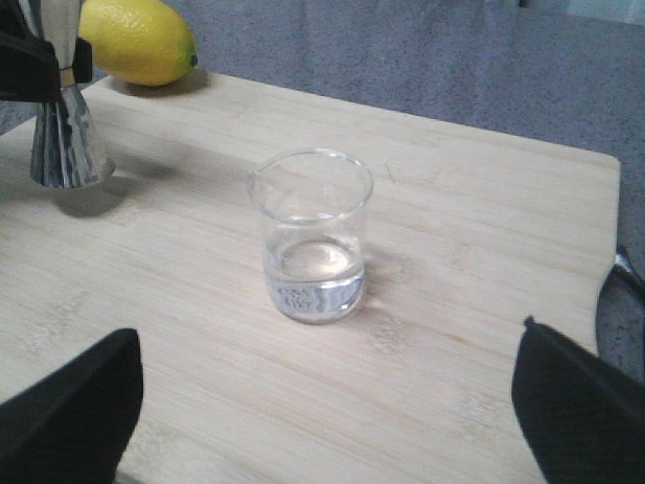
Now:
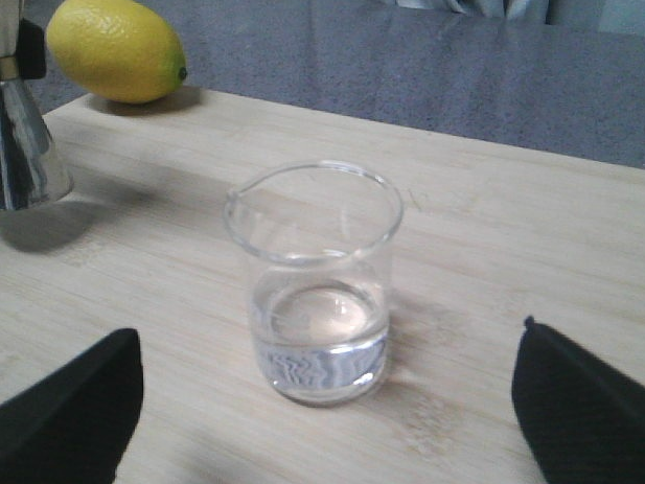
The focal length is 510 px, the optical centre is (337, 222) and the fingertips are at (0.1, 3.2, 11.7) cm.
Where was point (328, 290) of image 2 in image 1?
[320, 243]
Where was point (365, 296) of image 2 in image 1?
[347, 247]
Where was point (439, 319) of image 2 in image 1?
[402, 265]
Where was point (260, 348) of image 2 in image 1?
[272, 283]
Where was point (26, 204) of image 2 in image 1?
[80, 183]
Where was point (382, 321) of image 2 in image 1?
[358, 265]
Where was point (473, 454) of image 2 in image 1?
[419, 353]
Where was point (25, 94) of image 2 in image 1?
[79, 95]
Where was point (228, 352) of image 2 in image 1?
[247, 288]
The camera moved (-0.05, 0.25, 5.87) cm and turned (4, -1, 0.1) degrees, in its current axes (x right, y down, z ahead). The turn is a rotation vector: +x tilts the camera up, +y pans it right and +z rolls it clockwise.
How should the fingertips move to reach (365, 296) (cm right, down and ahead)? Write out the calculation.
In image 1: (347, 247)
Lens distortion: small, but the shift is too small to rely on once the turn is undone
Estimated depth: about 17.9 cm
Right of the camera = (x - centre x) * depth / focal length = (365 - 337) * 17.9 / 510 = 1.0 cm
Down from the camera = (y - centre y) * depth / focal length = (296 - 222) * 17.9 / 510 = 2.6 cm
Offset = (right, down, depth) - fingertips = (1.0, 2.6, 17.9) - (0.1, 3.2, 11.7) = (0.9, -0.6, 6.2) cm
Would the fingertips close on that exact spot? no
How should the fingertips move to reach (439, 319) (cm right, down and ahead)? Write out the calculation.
In image 1: (402, 265)
Lens distortion: small
Without the rotation = (402, 265) rotated by (-4, 1, -0.1) degrees = (412, 301)
Disparity in x = 412 - 439 = -27 px
Pixels from centre = 412 - 337 = 75 px
Depth = (focal length * move right - pixels from centre * move ahead) / disparity = (510 * (-0.05) - 75 * 5.87) / (-27) = (-25.5 - 440.25) / (-27) = -465.75 / (-27) = 17.2 cm
Right of the camera = (x - centre x) * depth / focal length = (439 - 337) * 17.2 / 510 = 3.4 cm
Down from the camera = (y - centre y) * depth / focal length = (319 - 222) * 17.2 / 510 = 3.3 cm
Offset = (right, down, depth) - fingertips = (3.4, 3.3, 17.2) - (0.1, 3.2, 11.7) = (3.3, 0.1, 5.5) cm
Would the fingertips close on that exact spot? no
